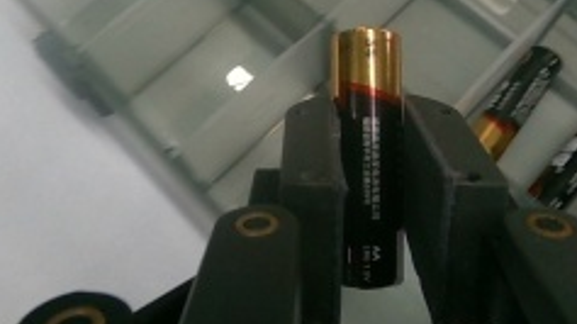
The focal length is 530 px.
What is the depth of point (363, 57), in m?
0.098
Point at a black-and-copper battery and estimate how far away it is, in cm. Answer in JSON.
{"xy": [366, 47], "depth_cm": 9.8}
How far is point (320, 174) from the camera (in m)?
0.077
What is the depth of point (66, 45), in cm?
16.8
